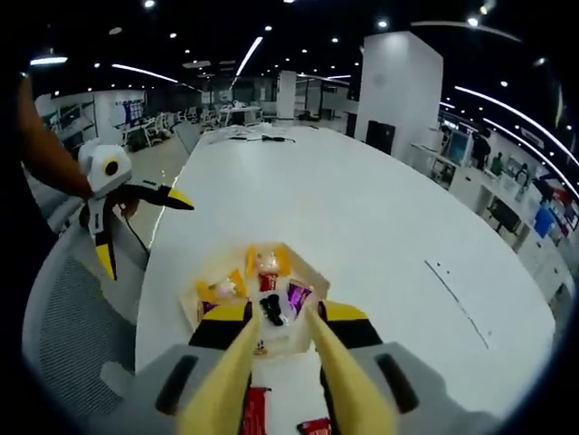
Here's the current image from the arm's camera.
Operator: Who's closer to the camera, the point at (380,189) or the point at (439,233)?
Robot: point at (439,233)
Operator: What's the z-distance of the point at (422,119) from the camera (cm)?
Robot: 209.8
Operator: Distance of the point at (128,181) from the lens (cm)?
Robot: 22.7
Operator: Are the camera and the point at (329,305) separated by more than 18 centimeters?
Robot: No.
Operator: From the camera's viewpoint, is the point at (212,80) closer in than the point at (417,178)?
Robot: No.
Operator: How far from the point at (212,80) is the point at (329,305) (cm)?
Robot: 698.6
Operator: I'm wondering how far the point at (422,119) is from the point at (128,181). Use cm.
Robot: 336.3
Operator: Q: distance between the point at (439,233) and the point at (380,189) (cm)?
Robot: 26.7
